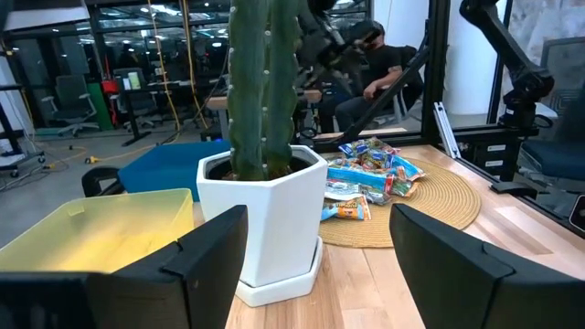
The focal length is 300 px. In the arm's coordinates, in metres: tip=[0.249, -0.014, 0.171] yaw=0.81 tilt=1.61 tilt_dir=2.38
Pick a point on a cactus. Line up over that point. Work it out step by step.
Cactus: at (262, 18)
Going straight down, the gripper lands: below the image
Offset right in the image ≈ -0.030 m
Offset up in the image ≈ 0.177 m
Image right, in the arm's axes = (cos(yaw), sin(yaw)) = (cos(0.81), sin(0.81)) = (0.689, 0.724)
Image up, in the arm's axes = (-sin(yaw), cos(yaw)) = (-0.724, 0.689)
Move = offset right · image right + offset up · image up = -0.030 · (0.689, 0.724) + 0.177 · (-0.724, 0.689) = (-0.149, 0.100) m
Goal = tip + move = (0.249, -0.014) + (-0.149, 0.100) = (0.100, 0.086) m
Length of the move = √((-0.149)² + 0.100²) = 0.179 m
Already lined up (within 0.02 m)? 0.179 ≥ 0.02, so no
